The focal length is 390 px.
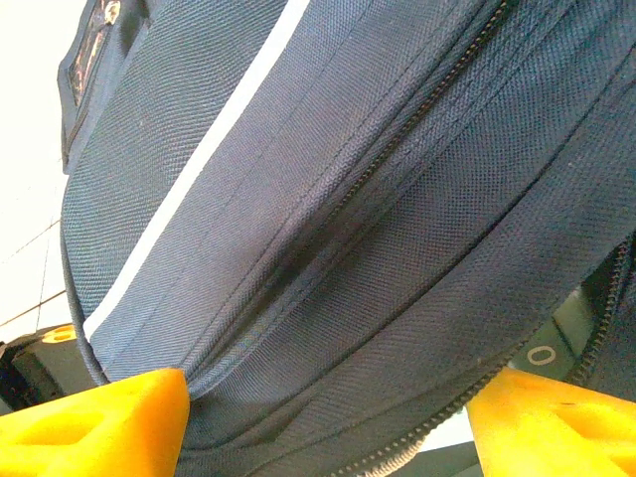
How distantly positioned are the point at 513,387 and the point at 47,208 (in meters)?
0.592

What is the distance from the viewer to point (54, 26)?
490 millimetres

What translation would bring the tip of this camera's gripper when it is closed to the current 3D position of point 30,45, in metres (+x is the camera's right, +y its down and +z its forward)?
(-0.378, -0.293, 0.416)

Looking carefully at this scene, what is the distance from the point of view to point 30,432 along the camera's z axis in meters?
0.065

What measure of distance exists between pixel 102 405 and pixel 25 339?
9.75 inches

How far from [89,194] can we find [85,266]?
38 mm

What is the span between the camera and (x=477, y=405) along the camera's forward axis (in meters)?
0.086

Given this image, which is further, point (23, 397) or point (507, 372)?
point (23, 397)

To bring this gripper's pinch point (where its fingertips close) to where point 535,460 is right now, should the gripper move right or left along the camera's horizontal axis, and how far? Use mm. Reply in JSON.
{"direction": "right", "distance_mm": 34}

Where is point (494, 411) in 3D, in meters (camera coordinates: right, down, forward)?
(0.036, 0.034, 0.079)

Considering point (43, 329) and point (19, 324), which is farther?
point (19, 324)

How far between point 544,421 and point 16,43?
67.7 centimetres

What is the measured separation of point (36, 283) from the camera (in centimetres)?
47.3

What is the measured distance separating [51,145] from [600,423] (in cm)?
67.7

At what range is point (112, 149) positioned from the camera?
0.630 ft

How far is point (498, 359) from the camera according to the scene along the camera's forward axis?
8.0cm

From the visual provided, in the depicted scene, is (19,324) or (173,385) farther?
(19,324)

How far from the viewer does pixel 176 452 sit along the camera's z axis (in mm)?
88

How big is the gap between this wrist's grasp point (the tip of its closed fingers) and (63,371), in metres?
0.227

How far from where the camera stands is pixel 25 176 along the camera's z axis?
23.61 inches

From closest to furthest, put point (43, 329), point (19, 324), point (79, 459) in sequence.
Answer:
point (79, 459) → point (43, 329) → point (19, 324)

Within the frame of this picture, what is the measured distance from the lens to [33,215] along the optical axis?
0.538m

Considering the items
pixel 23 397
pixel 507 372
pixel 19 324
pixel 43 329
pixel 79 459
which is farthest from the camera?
pixel 19 324

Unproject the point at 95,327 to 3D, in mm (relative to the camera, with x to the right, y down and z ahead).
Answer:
(-97, 37, 170)

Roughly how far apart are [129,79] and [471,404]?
0.201m

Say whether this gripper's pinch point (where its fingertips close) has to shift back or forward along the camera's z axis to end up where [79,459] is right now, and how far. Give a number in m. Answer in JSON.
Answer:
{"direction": "back", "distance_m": 0.036}

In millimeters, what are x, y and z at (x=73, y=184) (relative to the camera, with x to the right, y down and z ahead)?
(-133, -32, 212)
